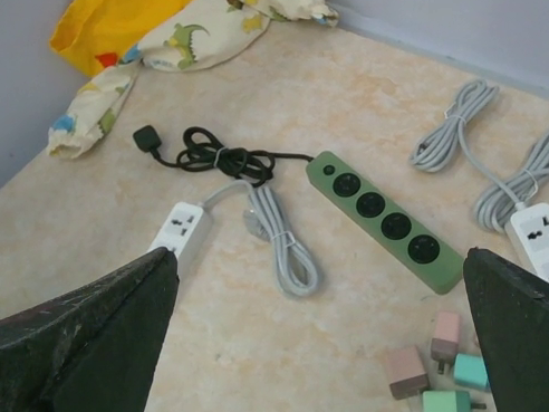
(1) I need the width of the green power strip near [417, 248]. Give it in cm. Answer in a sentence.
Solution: Edge to edge, the green power strip near [417, 248] spans 4.9 centimeters.
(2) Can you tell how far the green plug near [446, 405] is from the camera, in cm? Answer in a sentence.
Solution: Along the camera's viewing axis, the green plug near [446, 405] is 46.5 centimeters out.
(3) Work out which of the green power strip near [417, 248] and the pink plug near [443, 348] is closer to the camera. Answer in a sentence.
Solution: Weighing the green power strip near [417, 248] against the pink plug near [443, 348] for camera distance, the nearer is the pink plug.
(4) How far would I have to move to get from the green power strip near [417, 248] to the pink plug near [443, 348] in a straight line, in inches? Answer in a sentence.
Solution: Measured point to point, the green power strip near [417, 248] and the pink plug near [443, 348] are 4.8 inches apart.
